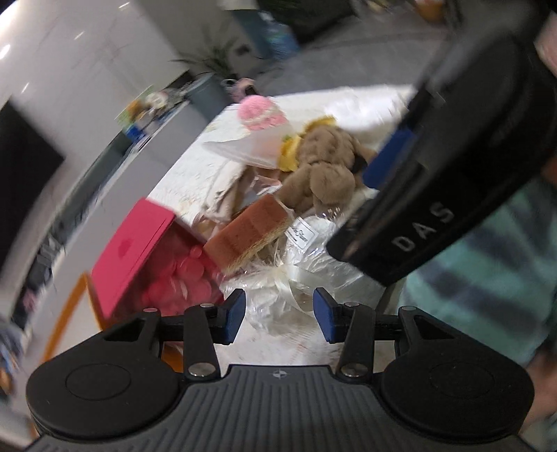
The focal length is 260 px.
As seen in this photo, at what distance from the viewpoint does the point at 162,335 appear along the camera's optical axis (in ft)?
0.28

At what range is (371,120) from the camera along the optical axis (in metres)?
0.27

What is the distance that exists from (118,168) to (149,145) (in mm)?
327

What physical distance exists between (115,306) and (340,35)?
2811 mm

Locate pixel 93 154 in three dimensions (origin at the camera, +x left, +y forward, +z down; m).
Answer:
(1.343, 1.468, -0.560)

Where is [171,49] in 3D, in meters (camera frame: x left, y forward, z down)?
(0.880, 1.591, -1.478)

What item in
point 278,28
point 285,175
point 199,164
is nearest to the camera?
point 285,175

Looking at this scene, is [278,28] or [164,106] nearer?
[164,106]

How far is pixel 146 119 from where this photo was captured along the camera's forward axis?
1.57 meters

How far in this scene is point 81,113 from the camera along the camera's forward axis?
1.29 metres

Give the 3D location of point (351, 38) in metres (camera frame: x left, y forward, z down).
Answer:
(-0.652, 1.815, -1.764)

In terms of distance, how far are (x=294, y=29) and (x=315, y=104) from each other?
2502 millimetres

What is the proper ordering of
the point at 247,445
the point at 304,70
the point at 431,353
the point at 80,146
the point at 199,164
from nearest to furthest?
the point at 247,445 < the point at 431,353 < the point at 199,164 < the point at 80,146 < the point at 304,70

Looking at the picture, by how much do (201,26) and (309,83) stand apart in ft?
3.95

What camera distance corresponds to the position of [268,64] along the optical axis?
2238mm

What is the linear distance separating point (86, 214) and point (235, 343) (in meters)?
1.79

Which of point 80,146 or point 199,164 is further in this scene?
point 80,146

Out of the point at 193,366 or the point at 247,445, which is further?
the point at 193,366

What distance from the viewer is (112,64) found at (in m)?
1.32

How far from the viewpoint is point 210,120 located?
169.1 centimetres

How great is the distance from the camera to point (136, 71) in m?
1.48

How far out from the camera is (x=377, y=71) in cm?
123.4

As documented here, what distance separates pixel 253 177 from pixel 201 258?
0.13m
